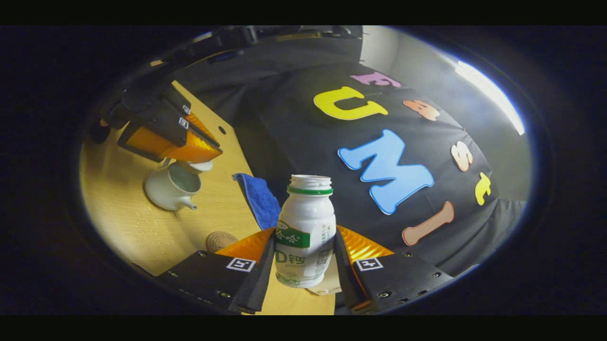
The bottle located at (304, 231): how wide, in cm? 5.0 cm
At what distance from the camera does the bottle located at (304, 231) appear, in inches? 4.6 in
